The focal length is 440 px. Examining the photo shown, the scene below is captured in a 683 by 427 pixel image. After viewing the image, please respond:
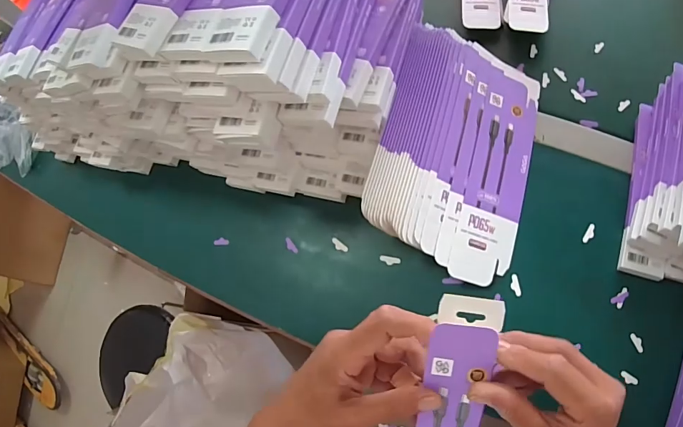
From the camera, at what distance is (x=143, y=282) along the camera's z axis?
58.62 inches

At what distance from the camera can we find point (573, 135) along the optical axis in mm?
442

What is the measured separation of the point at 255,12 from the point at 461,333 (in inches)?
11.17

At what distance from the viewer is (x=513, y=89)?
1.515 feet

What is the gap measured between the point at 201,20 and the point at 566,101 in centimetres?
40.5

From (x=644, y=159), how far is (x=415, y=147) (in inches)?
9.98

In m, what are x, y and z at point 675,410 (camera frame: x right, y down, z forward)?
(0.329, 0.192, 0.306)

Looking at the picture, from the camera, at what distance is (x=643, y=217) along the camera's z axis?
35.1cm

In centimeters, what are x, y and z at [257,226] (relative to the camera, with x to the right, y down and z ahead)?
(-10.2, 1.5, 52.4)

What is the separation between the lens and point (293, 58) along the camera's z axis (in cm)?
33.5

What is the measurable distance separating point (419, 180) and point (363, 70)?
12.0 centimetres

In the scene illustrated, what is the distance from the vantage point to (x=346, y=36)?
1.253 feet

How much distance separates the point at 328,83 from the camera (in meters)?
0.37

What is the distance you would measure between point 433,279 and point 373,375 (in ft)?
0.43

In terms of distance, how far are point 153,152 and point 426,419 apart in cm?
47.9

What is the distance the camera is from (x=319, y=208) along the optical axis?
0.49m

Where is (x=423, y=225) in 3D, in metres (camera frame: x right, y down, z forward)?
(0.079, 0.011, 0.416)

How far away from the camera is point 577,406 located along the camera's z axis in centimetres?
24.2
